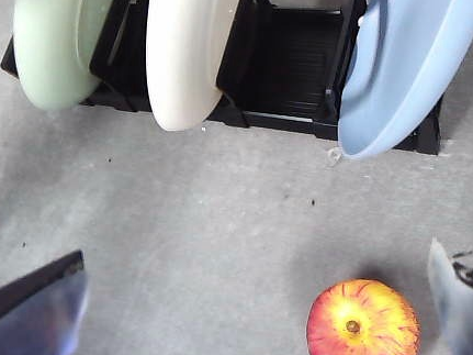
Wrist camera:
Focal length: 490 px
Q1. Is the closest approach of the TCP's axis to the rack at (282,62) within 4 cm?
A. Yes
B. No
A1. A.

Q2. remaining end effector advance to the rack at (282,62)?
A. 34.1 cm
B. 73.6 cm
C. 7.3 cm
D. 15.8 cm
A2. A.

